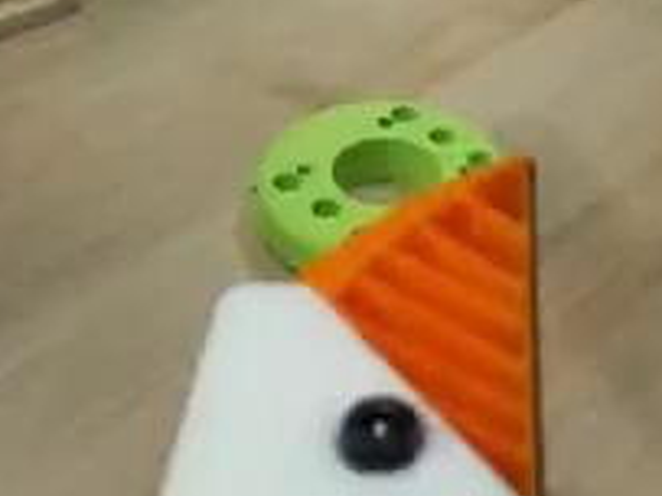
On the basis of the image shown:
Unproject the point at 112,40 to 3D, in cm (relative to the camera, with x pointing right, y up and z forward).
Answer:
(-8.9, 8.7, 51.4)

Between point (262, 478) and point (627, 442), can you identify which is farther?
point (627, 442)

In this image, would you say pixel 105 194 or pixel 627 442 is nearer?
pixel 627 442

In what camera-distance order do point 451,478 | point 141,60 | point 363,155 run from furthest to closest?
point 141,60, point 363,155, point 451,478

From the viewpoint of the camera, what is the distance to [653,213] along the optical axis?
430mm

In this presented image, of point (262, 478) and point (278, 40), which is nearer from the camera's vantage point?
point (262, 478)

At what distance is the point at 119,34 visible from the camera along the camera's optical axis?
51.8 centimetres

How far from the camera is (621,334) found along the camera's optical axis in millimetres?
386

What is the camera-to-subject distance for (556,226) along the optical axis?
42.6 centimetres

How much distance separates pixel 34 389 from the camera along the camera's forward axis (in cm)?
37.5

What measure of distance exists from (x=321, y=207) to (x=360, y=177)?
34mm

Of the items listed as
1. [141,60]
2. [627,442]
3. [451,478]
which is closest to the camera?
[451,478]

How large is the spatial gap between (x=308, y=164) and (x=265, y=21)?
0.129m

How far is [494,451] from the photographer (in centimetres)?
15.9

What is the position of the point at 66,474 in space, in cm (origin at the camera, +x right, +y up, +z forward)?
(-7.1, -6.2, 35.3)

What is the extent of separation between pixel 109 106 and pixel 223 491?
1.160 feet

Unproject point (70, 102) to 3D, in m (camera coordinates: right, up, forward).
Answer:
(-0.099, 0.057, 0.482)

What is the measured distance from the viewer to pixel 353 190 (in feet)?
1.432

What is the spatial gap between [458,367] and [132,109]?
33.1 cm

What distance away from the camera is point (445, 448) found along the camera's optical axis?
0.485 ft

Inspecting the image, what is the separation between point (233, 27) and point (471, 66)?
0.105 m

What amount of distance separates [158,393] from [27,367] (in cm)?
4.1

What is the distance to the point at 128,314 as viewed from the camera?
0.397 meters
